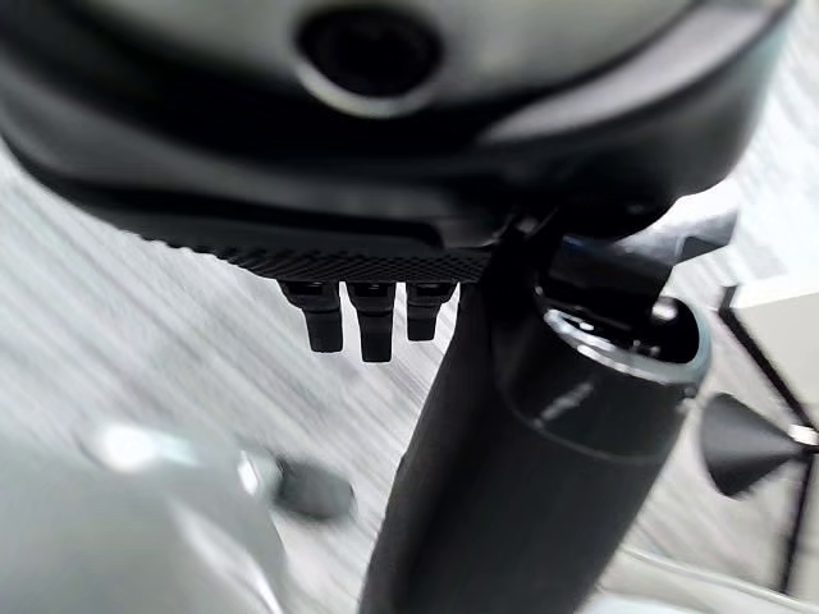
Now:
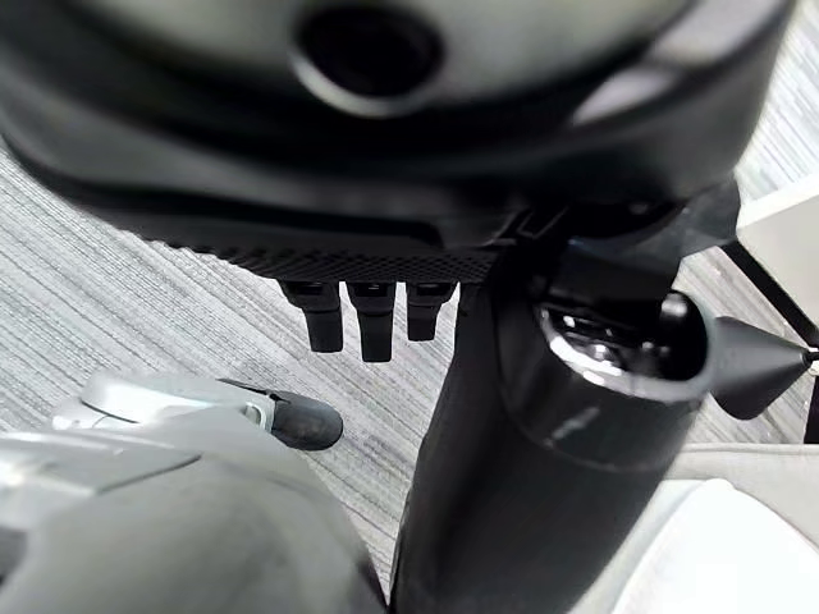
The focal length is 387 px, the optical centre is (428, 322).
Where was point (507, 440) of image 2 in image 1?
on the gripper
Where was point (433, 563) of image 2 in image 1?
on the gripper
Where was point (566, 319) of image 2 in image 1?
moved
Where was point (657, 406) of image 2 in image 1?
on the gripper
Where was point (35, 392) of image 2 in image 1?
out of view
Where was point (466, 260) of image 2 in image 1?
on the gripper
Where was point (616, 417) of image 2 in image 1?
on the gripper
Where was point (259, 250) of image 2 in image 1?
on the gripper
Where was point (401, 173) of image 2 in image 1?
on the gripper
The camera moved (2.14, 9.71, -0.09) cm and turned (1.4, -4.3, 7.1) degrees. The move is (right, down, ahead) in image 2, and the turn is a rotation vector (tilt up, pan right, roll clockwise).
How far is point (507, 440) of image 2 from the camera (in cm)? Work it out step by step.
Same point in image 1: it moves with the camera, so can't triangulate
Estimated depth ≈ 6.9 cm
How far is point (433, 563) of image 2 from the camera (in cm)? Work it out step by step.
Same point in image 1: it moves with the camera, so can't triangulate
Estimated depth ≈ 8.6 cm
